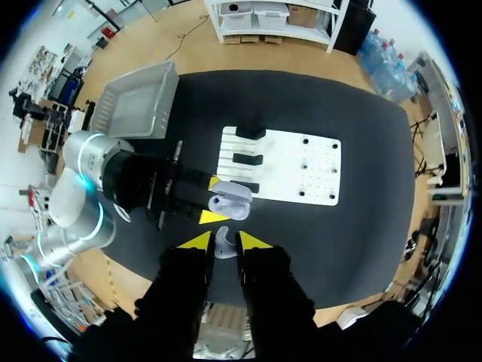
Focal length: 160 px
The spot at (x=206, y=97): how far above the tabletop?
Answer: 0.0 cm
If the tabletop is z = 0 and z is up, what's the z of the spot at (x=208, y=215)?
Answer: 17.2 cm
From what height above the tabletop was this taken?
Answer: 36.3 cm
